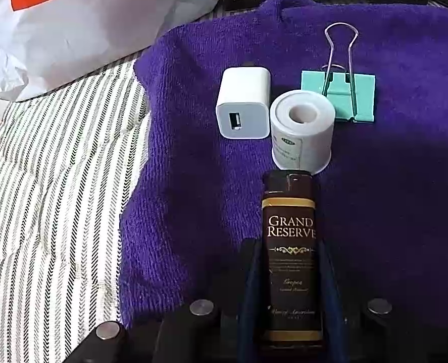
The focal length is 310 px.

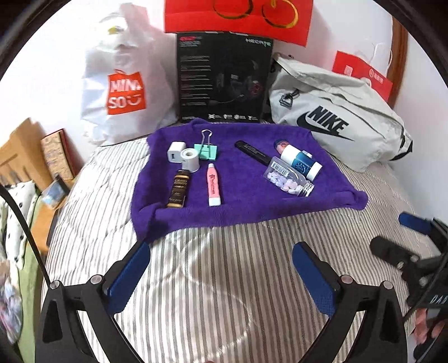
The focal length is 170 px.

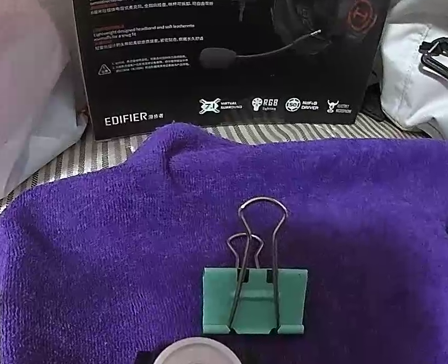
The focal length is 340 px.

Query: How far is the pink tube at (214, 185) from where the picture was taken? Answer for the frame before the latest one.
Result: 25.2 centimetres
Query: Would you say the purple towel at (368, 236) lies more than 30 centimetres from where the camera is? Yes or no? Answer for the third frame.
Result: no
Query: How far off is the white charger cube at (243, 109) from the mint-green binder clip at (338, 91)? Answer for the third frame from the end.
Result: 5.4 centimetres
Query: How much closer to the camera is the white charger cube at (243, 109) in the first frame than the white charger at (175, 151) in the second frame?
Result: 13.6 centimetres
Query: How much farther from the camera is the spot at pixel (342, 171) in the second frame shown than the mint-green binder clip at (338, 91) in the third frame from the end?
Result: 16.9 centimetres
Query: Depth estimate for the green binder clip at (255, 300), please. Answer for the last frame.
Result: 12.3 centimetres
